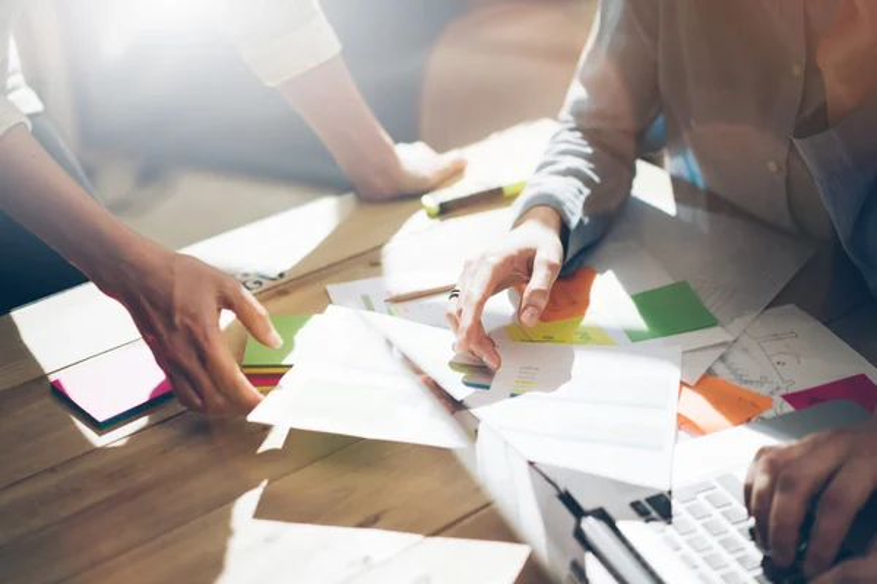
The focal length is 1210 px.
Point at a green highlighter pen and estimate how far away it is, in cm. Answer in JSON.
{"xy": [467, 199], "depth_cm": 125.7}
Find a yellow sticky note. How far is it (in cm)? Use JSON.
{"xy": [560, 333], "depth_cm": 99.8}
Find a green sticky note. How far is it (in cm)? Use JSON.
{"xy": [670, 313], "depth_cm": 100.7}
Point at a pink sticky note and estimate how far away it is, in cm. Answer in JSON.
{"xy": [114, 384], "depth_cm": 102.8}
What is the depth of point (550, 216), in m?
1.107
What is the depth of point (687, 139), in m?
1.186
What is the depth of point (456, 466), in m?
0.894
